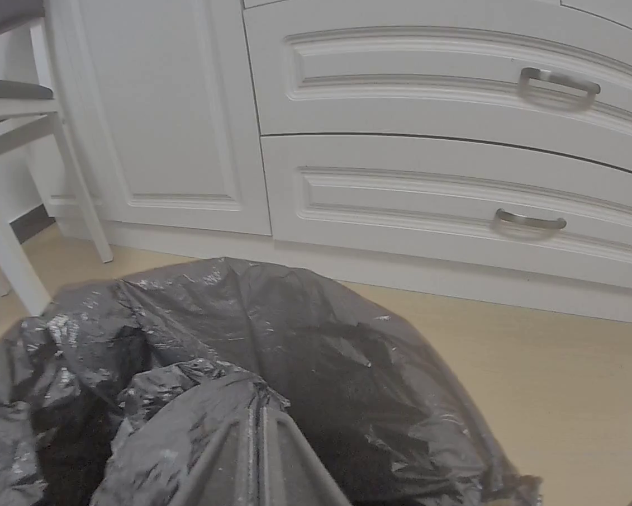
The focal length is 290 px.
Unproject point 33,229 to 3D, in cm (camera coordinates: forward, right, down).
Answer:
(76.1, -104.4, -10.2)

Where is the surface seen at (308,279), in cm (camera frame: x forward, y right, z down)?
(15.8, -0.4, 1.4)

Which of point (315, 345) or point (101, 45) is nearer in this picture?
point (315, 345)

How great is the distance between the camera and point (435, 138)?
364mm

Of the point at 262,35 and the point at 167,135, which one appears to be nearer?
the point at 262,35

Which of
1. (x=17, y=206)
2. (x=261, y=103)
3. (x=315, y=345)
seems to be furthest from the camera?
(x=17, y=206)

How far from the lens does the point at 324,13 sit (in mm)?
305

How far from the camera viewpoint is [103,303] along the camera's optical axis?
0.458 feet

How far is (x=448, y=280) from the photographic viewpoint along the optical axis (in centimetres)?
47.8

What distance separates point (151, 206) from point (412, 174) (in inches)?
19.80

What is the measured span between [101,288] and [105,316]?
19mm

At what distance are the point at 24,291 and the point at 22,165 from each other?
91.5 centimetres

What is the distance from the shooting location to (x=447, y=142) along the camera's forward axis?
36.1cm

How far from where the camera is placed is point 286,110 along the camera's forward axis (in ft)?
1.267

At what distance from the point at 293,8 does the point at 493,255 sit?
0.441 meters

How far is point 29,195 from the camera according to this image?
2.406ft

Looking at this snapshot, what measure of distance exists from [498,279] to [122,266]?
0.773 metres

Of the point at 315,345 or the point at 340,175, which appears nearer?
the point at 315,345

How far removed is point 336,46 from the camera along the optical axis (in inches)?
12.86

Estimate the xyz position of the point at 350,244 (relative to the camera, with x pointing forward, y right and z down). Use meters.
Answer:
(0.481, 0.057, -0.014)

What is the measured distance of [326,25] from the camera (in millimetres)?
313

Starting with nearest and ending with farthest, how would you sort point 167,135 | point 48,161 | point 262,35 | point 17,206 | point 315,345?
point 315,345 → point 262,35 → point 167,135 → point 48,161 → point 17,206

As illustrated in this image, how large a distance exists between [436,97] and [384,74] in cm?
7.0
